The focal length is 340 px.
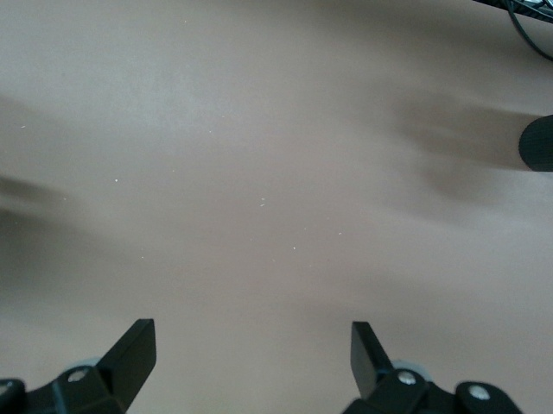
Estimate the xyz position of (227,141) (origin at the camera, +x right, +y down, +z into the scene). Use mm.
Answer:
(-89, -117, 586)

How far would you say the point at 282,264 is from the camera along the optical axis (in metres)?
0.609

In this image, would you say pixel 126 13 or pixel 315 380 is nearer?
pixel 126 13

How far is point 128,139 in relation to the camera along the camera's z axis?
1.935 feet

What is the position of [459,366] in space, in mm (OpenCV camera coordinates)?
(340, 298, 624)

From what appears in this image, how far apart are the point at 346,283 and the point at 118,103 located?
0.517m

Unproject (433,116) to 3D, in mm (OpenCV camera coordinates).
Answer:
(267, -158, 574)

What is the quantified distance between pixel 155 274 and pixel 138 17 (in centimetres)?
45.3

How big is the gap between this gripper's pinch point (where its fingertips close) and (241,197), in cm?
44.4

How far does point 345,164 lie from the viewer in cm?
58.6

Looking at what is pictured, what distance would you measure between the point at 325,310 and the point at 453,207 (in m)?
0.295

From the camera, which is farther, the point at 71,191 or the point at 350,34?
the point at 71,191

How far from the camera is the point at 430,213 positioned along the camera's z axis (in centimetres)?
59.3

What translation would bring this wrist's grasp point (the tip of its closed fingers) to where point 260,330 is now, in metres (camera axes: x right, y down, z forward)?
(-0.023, 0.170, 0.461)

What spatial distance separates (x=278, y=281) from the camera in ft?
2.012

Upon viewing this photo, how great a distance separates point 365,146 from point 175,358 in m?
0.530

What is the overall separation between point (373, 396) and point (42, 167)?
68.9cm

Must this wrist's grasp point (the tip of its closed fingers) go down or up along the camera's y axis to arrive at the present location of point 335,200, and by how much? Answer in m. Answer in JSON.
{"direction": "up", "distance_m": 0.074}

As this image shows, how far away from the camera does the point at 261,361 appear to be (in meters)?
0.632

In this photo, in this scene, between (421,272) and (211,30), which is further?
(421,272)

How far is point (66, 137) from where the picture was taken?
592 millimetres

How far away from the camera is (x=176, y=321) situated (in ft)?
2.056

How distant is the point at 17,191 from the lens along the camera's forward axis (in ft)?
1.984

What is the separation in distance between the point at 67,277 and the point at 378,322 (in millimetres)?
585

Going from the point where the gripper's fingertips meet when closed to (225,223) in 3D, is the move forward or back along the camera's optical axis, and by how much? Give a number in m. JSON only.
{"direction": "forward", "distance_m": 0.439}
